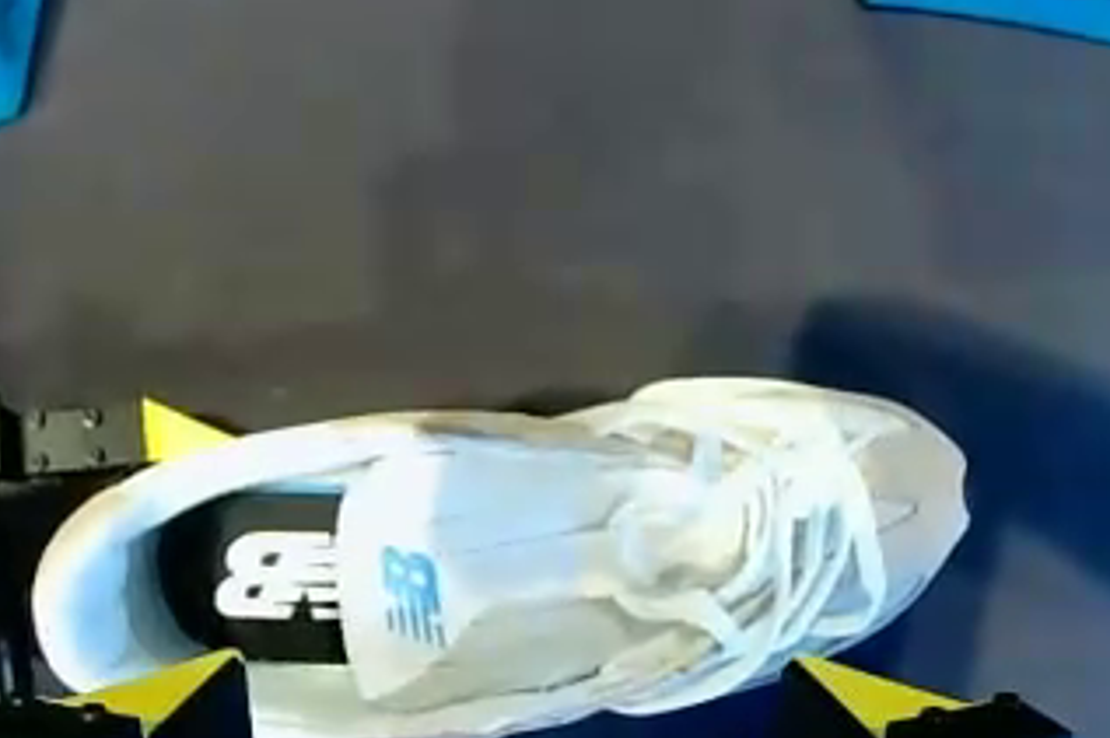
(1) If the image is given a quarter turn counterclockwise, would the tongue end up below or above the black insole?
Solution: above
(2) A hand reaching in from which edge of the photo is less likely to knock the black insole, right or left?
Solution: right
